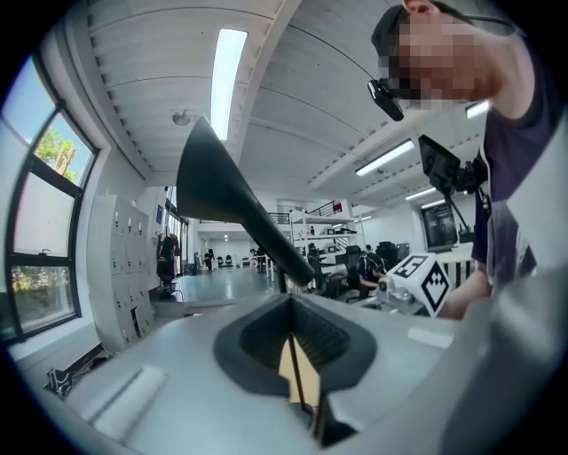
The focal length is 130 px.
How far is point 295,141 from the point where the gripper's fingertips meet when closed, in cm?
231.2

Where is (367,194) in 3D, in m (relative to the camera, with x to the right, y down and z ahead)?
(2.517, -1.020, 3.725)

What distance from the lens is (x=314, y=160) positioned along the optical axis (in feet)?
8.034

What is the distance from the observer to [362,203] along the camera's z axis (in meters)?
4.196

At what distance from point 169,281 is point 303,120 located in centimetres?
372.4

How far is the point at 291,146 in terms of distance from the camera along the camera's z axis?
2.030m

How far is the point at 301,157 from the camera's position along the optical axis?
7.701 feet

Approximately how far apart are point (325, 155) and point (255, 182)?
1580 millimetres

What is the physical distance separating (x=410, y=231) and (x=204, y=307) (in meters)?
6.451

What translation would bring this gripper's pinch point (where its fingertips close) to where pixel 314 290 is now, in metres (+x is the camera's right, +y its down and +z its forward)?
(0.453, 0.989, 1.954)

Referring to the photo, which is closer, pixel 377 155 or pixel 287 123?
pixel 287 123

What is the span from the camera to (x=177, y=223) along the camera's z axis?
412.0cm

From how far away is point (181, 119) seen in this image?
3.008ft

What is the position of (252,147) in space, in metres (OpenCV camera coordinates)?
(-0.556, -1.303, 1.956)

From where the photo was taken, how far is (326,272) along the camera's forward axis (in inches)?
101.42

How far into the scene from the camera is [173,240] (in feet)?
7.547

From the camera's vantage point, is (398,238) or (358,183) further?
(398,238)

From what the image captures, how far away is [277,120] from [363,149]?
4.802ft

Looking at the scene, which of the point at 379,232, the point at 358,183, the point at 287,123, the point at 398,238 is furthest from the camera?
the point at 379,232

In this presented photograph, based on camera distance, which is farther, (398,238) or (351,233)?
(398,238)

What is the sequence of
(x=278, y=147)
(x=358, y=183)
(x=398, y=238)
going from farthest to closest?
(x=398, y=238) → (x=358, y=183) → (x=278, y=147)

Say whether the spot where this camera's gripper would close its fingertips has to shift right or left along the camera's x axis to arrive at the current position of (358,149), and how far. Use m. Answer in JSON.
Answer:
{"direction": "right", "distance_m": 1.239}

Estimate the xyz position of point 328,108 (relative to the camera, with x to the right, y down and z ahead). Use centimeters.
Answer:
(53.4, -150.0, 132.9)

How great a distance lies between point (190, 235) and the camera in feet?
14.734

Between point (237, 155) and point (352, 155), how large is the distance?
1.930m

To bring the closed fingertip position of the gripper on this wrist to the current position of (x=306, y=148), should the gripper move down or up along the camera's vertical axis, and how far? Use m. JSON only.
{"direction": "up", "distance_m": 1.406}

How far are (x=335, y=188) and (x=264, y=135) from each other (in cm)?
265.4
